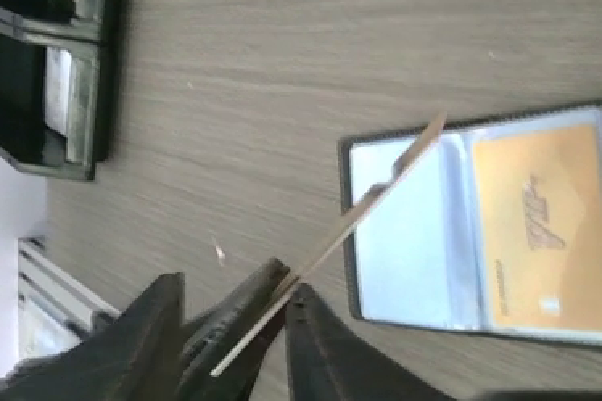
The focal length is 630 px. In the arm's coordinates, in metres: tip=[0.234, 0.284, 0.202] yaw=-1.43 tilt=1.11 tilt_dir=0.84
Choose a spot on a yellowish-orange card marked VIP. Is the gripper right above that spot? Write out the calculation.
Yellowish-orange card marked VIP: at (540, 179)
Where the gripper would land: (577, 236)
Offset right in the image ~ -0.017 m
Offset up in the image ~ 0.023 m
Image right, in the arm's axes = (cos(yaw), sin(yaw)) = (cos(-1.43), sin(-1.43)) = (0.140, -0.990)
Image up, in the arm's axes = (-sin(yaw), cos(yaw)) = (0.990, 0.140)
Move = offset right * image right + offset up * image up = -0.017 * (0.140, -0.990) + 0.023 * (0.990, 0.140) = (0.020, 0.020) m
Goal = tip + move = (0.234, 0.284) + (0.020, 0.020) = (0.254, 0.304) m
Length of the move = sqrt(0.020**2 + 0.020**2) = 0.028 m
Lined up (within 0.02 m)? 0.028 >= 0.02, so no
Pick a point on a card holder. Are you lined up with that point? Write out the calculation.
Card holder: at (528, 229)
Where the gripper would land: (577, 236)
Offset right in the image ~ -0.021 m
Offset up in the image ~ 0.001 m
Image right, in the arm's axes = (cos(yaw), sin(yaw)) = (cos(-1.43), sin(-1.43)) = (0.140, -0.990)
Image up, in the arm's axes = (-sin(yaw), cos(yaw)) = (0.990, 0.140)
Move = offset right * image right + offset up * image up = -0.021 * (0.140, -0.990) + 0.001 * (0.990, 0.140) = (-0.002, 0.021) m
Goal = tip + move = (0.234, 0.284) + (-0.002, 0.021) = (0.232, 0.305) m
Length of the move = sqrt((-0.002)**2 + 0.021**2) = 0.021 m
Lined up (within 0.02 m)? 0.021 >= 0.02, so no
